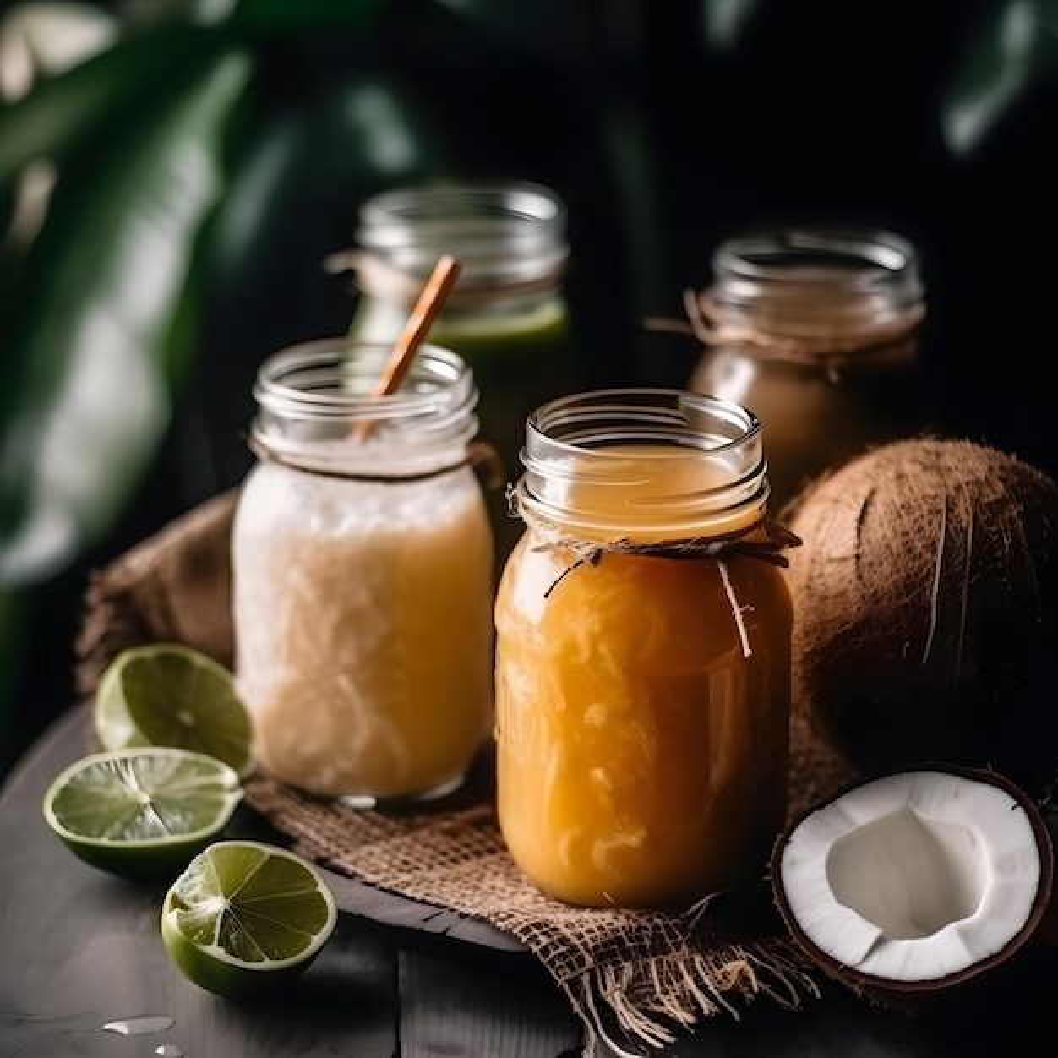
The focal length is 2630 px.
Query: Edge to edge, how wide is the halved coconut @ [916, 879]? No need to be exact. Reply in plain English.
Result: The halved coconut @ [916, 879] measures 7cm across.
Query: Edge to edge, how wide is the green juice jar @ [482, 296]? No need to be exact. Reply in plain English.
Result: The green juice jar @ [482, 296] measures 7cm across.
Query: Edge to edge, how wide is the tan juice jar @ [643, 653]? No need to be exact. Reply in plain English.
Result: The tan juice jar @ [643, 653] measures 7cm across.
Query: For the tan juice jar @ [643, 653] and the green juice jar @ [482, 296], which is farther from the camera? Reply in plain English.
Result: Checking the tan juice jar @ [643, 653] against the green juice jar @ [482, 296], the farther from the camera turns out to be the green juice jar.
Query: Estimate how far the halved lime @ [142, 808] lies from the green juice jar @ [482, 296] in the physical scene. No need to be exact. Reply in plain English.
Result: The green juice jar @ [482, 296] and the halved lime @ [142, 808] sit about 18cm from each other.
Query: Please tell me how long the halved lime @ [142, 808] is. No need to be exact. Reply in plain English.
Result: The length of the halved lime @ [142, 808] is about 5cm.
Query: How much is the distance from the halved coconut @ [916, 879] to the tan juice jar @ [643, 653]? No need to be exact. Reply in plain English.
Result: The real-world distance between the halved coconut @ [916, 879] and the tan juice jar @ [643, 653] is approximately 9cm.
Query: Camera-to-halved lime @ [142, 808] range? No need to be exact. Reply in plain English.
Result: Along the camera's viewing axis, the halved lime @ [142, 808] is 71cm out.
